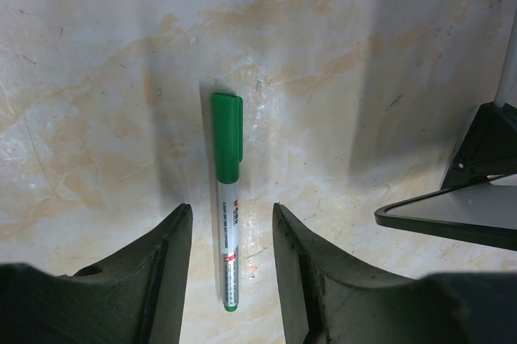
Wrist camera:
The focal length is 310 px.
Looking at the green cap @ (x=227, y=104), how wide is it? Give it in mm. Number only.

12

